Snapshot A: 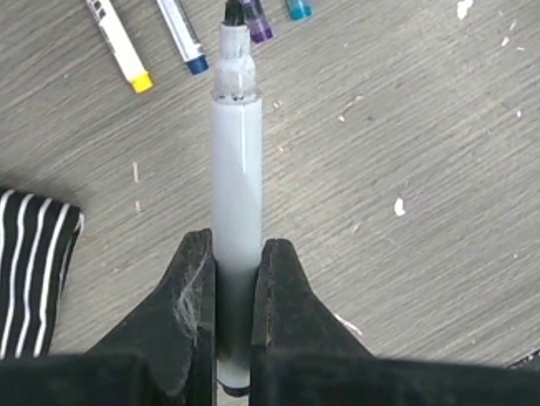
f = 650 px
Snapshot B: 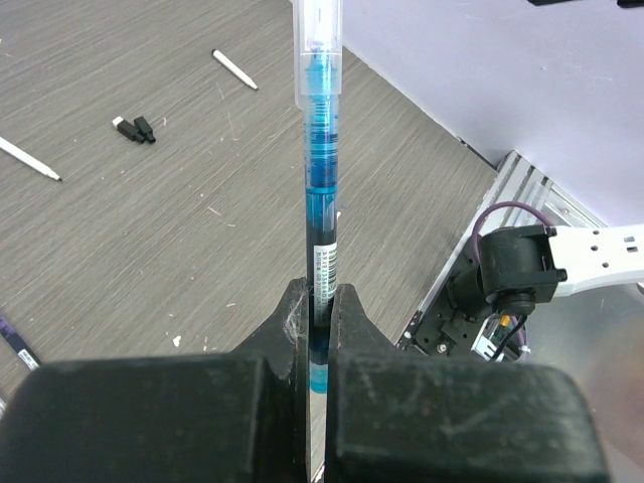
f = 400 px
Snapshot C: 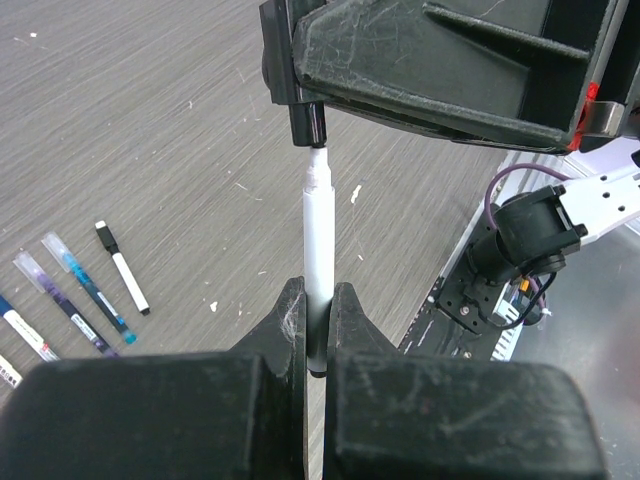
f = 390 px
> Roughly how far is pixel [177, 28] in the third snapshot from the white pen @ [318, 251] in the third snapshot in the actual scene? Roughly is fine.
23 inches
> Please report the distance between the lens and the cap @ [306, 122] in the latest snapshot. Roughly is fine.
4 inches
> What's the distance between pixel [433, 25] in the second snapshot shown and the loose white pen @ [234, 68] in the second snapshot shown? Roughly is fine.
12 inches
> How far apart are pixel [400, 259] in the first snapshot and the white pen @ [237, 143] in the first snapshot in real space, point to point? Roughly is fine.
10 inches
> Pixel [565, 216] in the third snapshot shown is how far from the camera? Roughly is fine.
15 inches
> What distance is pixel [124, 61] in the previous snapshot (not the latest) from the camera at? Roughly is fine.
20 inches
